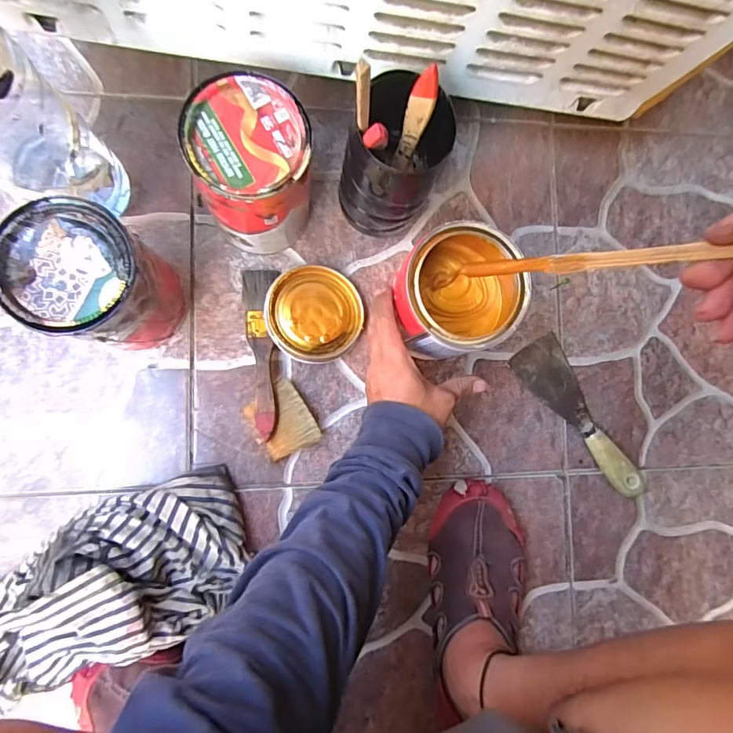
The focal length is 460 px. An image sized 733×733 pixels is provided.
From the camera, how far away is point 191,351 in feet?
1.56

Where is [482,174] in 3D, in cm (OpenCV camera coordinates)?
(13.1, -21.7, 52.5)

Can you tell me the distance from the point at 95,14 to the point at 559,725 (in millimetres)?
569

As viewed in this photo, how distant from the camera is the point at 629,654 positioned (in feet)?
0.91

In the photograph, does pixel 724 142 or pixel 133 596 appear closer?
pixel 133 596

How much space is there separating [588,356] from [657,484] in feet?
0.54

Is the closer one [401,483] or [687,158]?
[401,483]

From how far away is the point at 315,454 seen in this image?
1.580 ft

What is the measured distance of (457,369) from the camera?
507 mm

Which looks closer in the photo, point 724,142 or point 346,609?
point 346,609

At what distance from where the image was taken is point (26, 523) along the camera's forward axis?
450 mm

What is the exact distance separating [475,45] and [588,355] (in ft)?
1.10

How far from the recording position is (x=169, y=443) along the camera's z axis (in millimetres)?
467

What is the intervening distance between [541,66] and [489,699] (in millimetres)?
538

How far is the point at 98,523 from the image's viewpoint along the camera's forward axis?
410 mm

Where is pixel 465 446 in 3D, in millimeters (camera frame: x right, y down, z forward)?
(107, 87, 502)

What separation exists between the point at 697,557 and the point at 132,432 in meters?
0.64

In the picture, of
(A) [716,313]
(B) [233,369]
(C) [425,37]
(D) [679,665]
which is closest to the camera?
(A) [716,313]

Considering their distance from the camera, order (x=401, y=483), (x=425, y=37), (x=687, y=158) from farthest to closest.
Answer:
(x=687, y=158) > (x=425, y=37) > (x=401, y=483)

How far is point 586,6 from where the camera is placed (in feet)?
1.11

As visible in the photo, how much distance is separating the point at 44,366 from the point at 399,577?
420 mm

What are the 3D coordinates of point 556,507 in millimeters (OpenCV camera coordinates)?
(211, 156, 516)

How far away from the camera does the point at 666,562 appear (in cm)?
53.0
